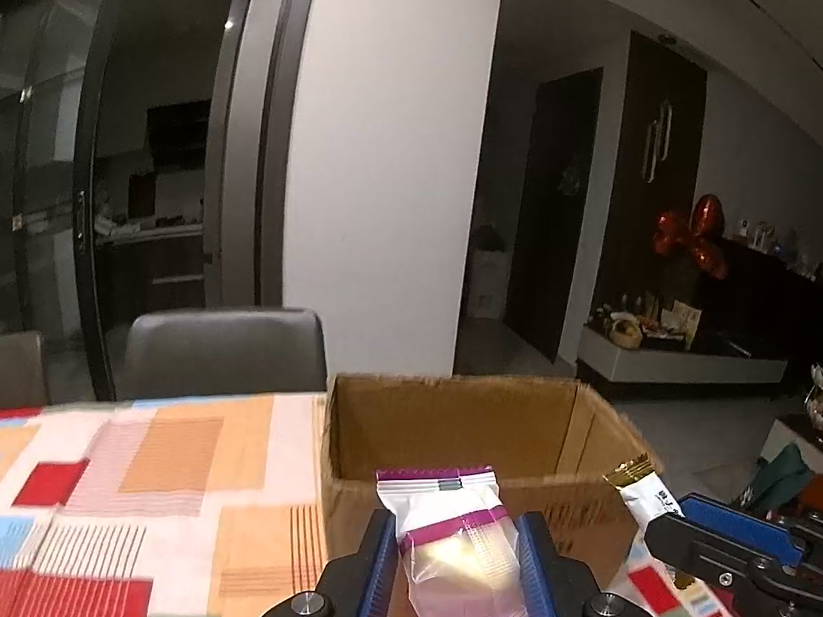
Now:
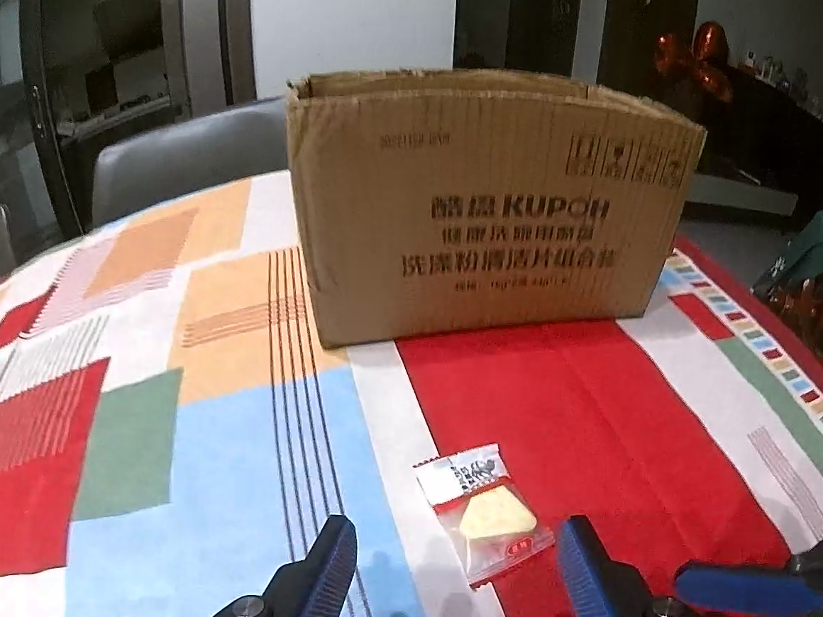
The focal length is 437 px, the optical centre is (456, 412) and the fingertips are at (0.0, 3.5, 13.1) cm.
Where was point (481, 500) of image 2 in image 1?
out of view
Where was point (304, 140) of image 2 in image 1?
[336, 511]
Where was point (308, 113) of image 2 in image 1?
[340, 495]
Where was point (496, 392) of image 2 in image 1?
out of view
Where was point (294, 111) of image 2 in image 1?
[329, 491]
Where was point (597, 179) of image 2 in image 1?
[565, 530]
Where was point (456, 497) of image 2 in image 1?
out of view
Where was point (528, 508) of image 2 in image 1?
out of view
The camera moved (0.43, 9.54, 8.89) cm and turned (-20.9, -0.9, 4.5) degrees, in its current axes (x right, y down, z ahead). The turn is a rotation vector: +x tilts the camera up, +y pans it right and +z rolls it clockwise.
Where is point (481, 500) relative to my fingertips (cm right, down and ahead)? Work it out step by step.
In image 1: out of view, so can't triangulate
Depth by eye ≈ 18.9 cm
Right of the camera = (x − centre x) × depth ÷ focal length = (481 − 456) × 18.9 ÷ 437 = 1.1 cm
Down from the camera = (y − centre y) × depth ÷ focal length = (500 − 412) × 18.9 ÷ 437 = 3.8 cm
Offset = (right, down, depth) − fingertips = (1.1, 3.8, 18.9) − (0.0, 3.5, 13.1) = (1.1, 0.3, 5.8) cm
Is that point where the fingertips would close? no
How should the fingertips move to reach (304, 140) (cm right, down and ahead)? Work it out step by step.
In image 1: (336, 511)
Lens distortion: too large to triangulate
Depth by eye ≈ 16.1 cm
Right of the camera ≈ -6.9 cm
Down from the camera ≈ -12.3 cm
Offset = (right, down, depth) − fingertips = (-6.9, -12.3, 16.1) − (0.0, 3.5, 13.1) = (-6.9, -15.8, 3.0) cm
Is that point where the fingertips would close? no
